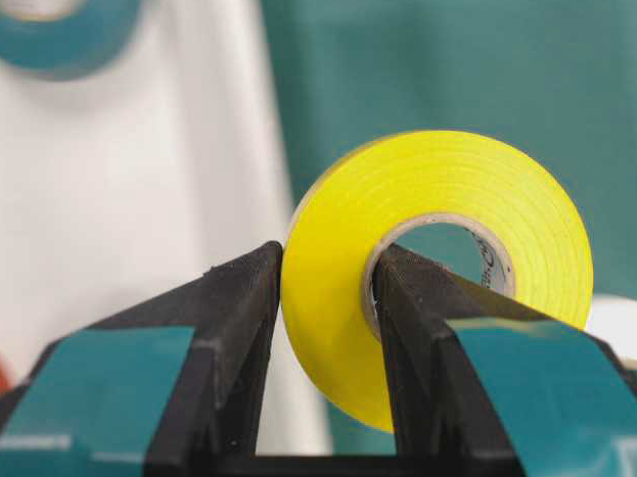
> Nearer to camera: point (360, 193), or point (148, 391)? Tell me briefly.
Point (148, 391), by the look of it.
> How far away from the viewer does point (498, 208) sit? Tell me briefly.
0.135 m or so.
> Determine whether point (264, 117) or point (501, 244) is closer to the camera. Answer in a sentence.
The nearer one is point (501, 244).
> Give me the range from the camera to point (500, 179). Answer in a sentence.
Point (500, 179) sits about 0.135 m away.
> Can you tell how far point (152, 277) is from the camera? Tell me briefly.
0.251 m from the camera.
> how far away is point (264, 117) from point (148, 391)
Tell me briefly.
Estimated: 0.143 m.
